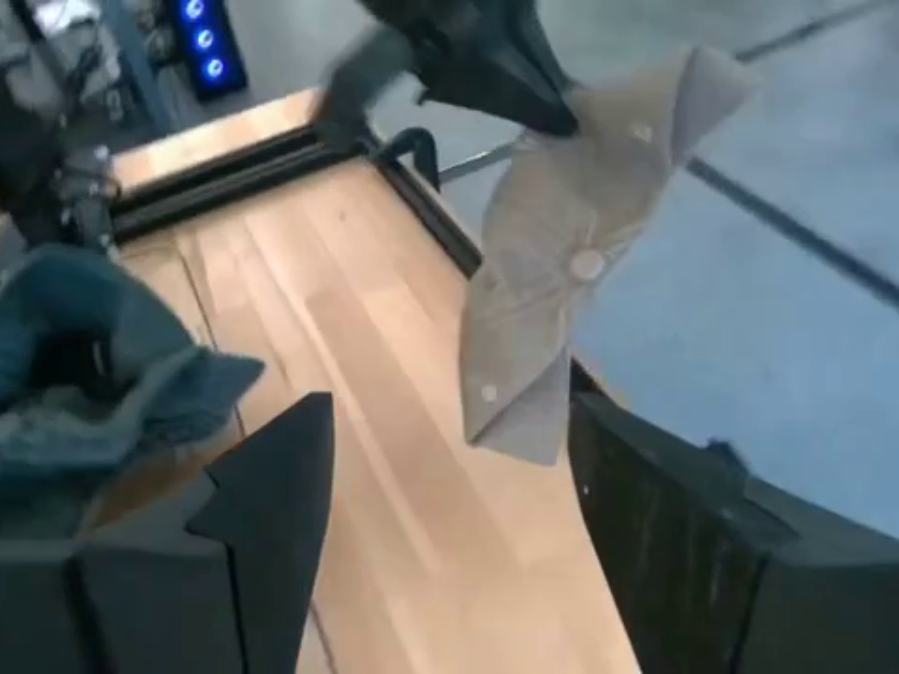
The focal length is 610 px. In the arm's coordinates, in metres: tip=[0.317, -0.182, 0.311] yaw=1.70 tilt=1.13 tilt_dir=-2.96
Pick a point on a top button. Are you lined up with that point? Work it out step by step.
Top button: at (589, 266)
Going straight down, the gripper lands: below the picture
Offset right in the picture: about 0.074 m
Offset up in the picture: about 0.169 m
Picture right, in the arm's axes = (cos(yaw), sin(yaw)) = (cos(1.70), sin(1.70)) = (-0.129, 0.992)
Picture up, in the arm's axes = (-sin(yaw), cos(yaw)) = (-0.992, -0.129)
Move = offset right * picture right + offset up * picture up = 0.074 * (-0.129, 0.992) + 0.169 * (-0.992, -0.129) = (-0.177, 0.052) m
Goal = tip + move = (0.317, -0.182) + (-0.177, 0.052) = (0.140, -0.130) m
Length of the move = sqrt((-0.177)^2 + 0.052^2) = 0.184 m
Lined up (within 0.02 m)? 0.184 >= 0.02, so no
